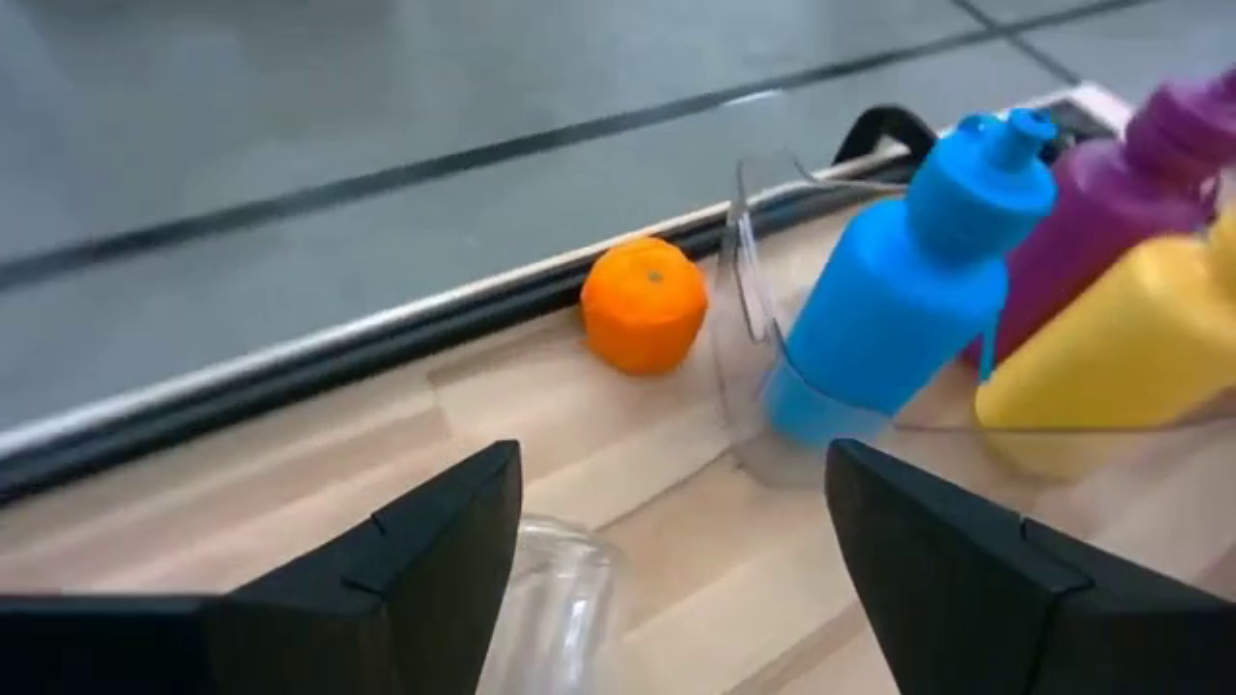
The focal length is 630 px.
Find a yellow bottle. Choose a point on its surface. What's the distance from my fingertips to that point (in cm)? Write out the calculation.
Where the fingertips would meet: pixel (681, 463), depth: about 11.0 cm
Yellow bottle: pixel (1126, 363), depth: about 28.7 cm
Ahead = object depth - fingertip depth = 28.7 - 11.0 = 17.7 cm
Right of the fingertips: about 22.3 cm
Down from the fingertips: about -1.4 cm
Straight-line distance = sqrt(ahead^2 + right^2 + down^2) = sqrt(17.7^2 + 22.3^2 + (-1.4)^2) = 28.5 cm
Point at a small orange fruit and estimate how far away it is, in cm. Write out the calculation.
Location: (646, 288)
Edges: (612, 364), (672, 245)
Size in pixels = sqrt((672 - 612)^2 + (364 - 245)^2) = 133 px
Real size: about 7.6 cm
Distance = focal length * real size / size in pixels = 630 * 7.6 / 133 = 36.0 cm
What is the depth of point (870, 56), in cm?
235.1
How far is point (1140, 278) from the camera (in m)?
0.275
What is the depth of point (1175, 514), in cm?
36.9
